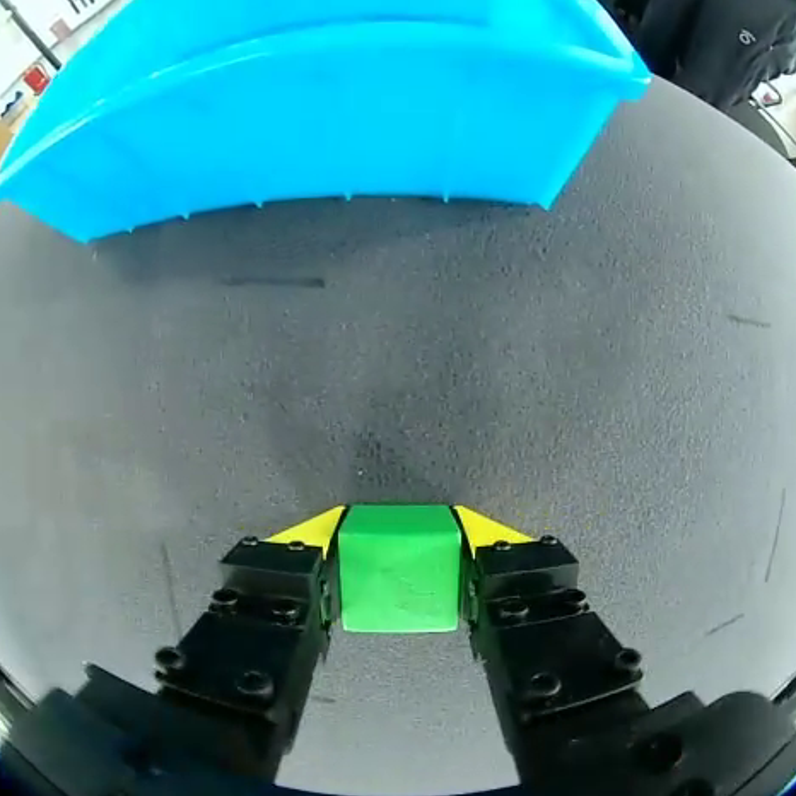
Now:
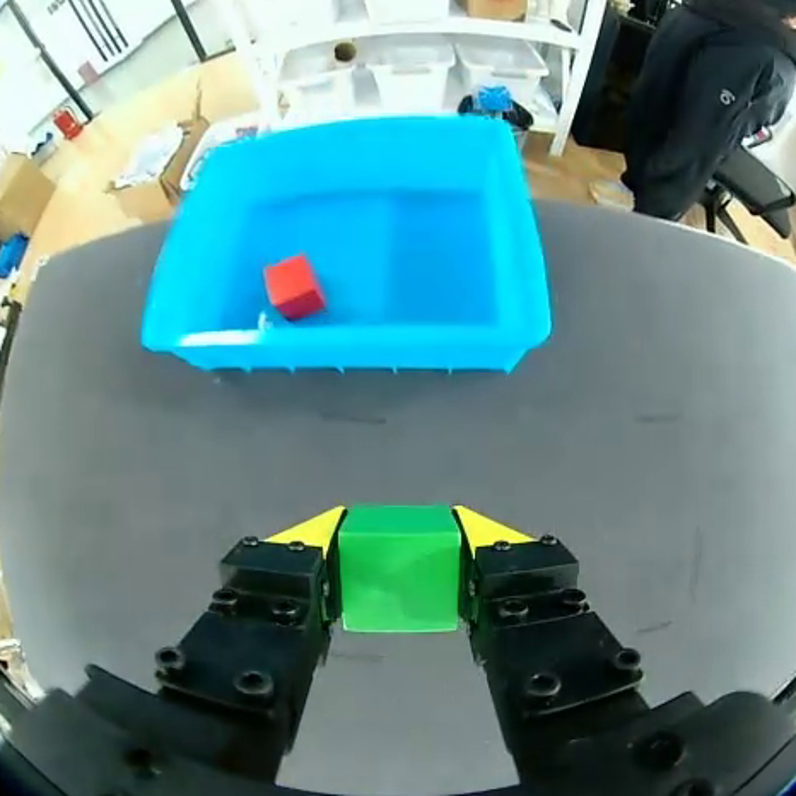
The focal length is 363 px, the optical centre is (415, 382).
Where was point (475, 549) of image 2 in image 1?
on the gripper
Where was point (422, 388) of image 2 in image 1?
[396, 228]
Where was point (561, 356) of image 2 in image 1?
[614, 206]
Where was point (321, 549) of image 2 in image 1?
on the gripper
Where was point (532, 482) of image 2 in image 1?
[589, 397]
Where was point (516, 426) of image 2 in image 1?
[560, 297]
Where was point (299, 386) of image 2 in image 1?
[198, 242]
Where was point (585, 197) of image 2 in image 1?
hidden
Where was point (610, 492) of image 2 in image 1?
[696, 421]
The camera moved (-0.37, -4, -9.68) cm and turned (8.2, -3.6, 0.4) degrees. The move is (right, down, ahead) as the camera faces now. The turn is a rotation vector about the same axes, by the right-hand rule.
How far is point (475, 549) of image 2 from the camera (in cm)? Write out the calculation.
In image 1: it moves with the camera, so can't triangulate
Depth by eye: about 8.3 cm
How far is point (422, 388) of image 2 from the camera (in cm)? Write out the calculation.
In image 1: (396, 228)
Lens distortion: too large to triangulate
Depth by eye: about 22.2 cm
